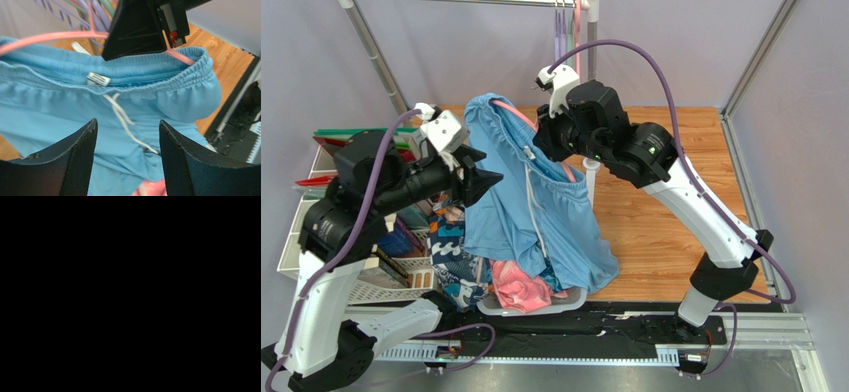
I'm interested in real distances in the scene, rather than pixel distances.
So how far is the spot at (44,57) from the spot at (185,162)?
9.2 inches.
Along the viewing direction, how far away is the spot at (44,57)?
9.5 inches.
How far is the spot at (62,21) away from the spot at (117,25)?
27.0 inches.
How far are the spot at (132,186) and the spot at (172,31) from each other?
13.4 inches.
For this image, determine the depth of the spot at (73,64).
9.7 inches.
For this image, determine the depth of the spot at (185,162).
3.0 inches.
More than 40 inches between the camera and the spot at (62,21)?
No.
Depth reading at the spot at (172,31)?
6.6 inches.
